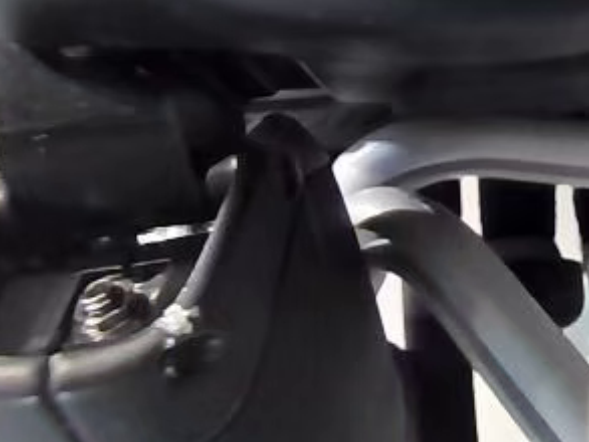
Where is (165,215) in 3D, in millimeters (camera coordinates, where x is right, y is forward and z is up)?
(-13, 65, 0)

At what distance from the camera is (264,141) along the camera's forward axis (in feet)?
0.218

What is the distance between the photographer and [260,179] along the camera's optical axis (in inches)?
2.48

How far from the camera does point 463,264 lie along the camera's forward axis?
0.302ft

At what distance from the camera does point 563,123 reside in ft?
0.307

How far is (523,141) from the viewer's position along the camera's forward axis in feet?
0.308

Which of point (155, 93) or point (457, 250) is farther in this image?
point (457, 250)

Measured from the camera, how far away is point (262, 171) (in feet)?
0.208

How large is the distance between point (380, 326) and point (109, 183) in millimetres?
38

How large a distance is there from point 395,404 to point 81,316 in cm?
4.3

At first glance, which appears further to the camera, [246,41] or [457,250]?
[457,250]

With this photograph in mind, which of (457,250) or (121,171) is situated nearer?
(121,171)

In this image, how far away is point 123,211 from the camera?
0.066 meters

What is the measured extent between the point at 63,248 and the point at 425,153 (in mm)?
53

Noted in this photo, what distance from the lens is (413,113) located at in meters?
0.081

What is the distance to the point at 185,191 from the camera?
0.064 metres

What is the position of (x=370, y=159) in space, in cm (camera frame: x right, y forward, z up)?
(1.2, 9.7, 1.0)

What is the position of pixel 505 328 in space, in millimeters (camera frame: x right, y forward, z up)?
(32, 89, -17)

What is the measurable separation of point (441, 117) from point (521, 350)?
0.038 m

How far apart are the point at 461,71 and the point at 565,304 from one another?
93 mm

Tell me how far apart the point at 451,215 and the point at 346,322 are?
3.4 centimetres
